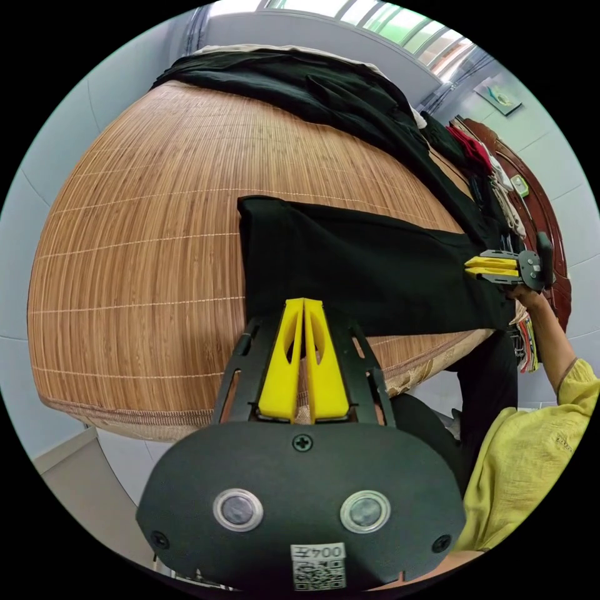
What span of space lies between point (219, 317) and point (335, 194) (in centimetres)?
33.0

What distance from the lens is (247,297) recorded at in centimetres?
22.9

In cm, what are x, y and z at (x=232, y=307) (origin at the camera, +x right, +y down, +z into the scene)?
(-9.2, 0.3, 22.7)

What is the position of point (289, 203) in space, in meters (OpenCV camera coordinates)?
(-0.019, -0.167, 0.261)

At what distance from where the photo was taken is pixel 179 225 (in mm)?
221

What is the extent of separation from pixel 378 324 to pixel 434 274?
0.725 ft

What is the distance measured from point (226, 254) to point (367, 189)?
37.2 centimetres

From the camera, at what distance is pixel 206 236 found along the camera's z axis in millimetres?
233

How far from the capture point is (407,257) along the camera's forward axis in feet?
1.076

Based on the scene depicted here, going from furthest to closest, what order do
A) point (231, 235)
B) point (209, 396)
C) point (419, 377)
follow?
1. point (419, 377)
2. point (231, 235)
3. point (209, 396)

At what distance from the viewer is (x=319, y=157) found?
13.57 inches

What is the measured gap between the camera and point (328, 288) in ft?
0.901

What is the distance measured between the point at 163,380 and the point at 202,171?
36.2 centimetres

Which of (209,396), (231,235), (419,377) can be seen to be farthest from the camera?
(419,377)

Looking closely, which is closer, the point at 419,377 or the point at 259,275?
the point at 259,275

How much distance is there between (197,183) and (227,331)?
27.3 cm

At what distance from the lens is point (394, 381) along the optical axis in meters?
0.282

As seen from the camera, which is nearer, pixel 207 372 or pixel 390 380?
pixel 207 372

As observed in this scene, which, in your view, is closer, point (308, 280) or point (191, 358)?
point (191, 358)

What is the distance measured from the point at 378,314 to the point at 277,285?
0.176 m

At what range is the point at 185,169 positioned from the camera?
0.237 meters

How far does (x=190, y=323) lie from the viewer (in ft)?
0.672

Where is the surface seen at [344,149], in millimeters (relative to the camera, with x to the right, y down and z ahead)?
(124, -451, 384)
